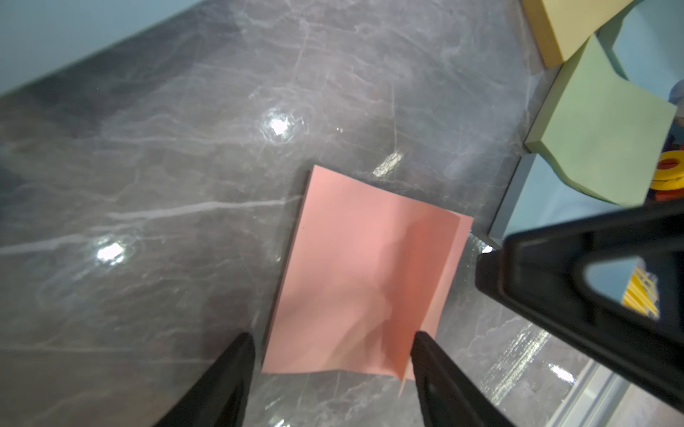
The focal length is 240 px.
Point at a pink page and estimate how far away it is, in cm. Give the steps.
Pixel: (378, 245)
Edge pixels: (334, 369), (393, 193)
Size in pixels = sqrt((393 - 334)^2 + (369 - 193)^2) = 186 px
Physical size: about 8.0 cm
Distance = focal length * physical size / size in pixels = 240 * 8.0 / 186 = 10.3 cm
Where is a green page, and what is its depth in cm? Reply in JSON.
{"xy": [602, 123], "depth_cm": 14.9}
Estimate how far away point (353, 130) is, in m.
0.106
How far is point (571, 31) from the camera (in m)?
0.135
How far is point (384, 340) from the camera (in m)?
0.115
